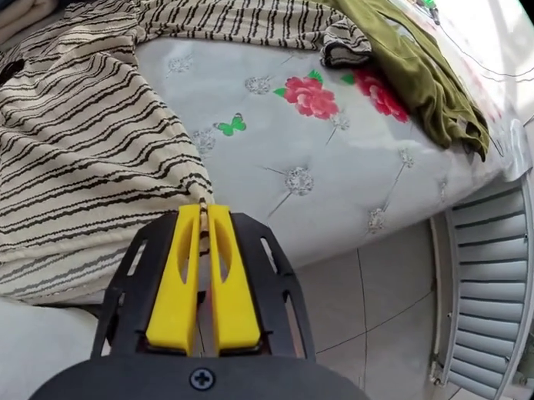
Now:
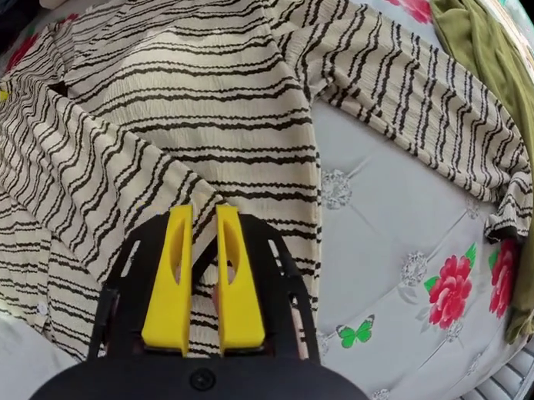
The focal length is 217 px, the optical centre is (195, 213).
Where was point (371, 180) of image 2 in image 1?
[201, 57]
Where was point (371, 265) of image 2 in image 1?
[217, 89]
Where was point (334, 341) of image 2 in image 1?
[213, 136]
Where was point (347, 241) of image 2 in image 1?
[194, 83]
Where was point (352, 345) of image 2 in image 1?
[231, 136]
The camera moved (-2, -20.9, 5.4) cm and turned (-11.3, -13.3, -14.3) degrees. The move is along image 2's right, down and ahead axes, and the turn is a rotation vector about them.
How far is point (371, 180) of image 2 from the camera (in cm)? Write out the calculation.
Same point in image 1: (201, 57)
Lens distortion: too large to triangulate
Depth by eye ≈ 13.3 cm
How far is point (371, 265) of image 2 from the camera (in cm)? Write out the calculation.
Same point in image 1: (217, 89)
Lens distortion: too large to triangulate
Depth by eye ≈ 13.1 cm
